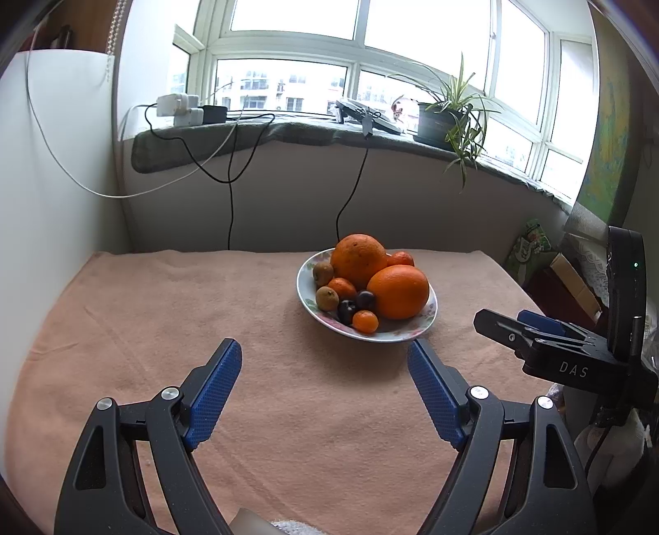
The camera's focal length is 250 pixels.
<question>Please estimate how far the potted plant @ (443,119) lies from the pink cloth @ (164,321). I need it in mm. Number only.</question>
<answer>689</answer>
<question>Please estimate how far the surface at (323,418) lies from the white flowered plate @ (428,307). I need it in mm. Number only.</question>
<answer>186</answer>
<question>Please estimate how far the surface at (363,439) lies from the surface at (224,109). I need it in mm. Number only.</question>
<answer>607</answer>
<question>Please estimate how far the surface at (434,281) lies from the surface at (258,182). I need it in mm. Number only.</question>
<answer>368</answer>
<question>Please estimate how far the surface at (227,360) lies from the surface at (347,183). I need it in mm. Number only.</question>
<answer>466</answer>
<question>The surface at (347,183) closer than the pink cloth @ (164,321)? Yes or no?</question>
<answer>no</answer>
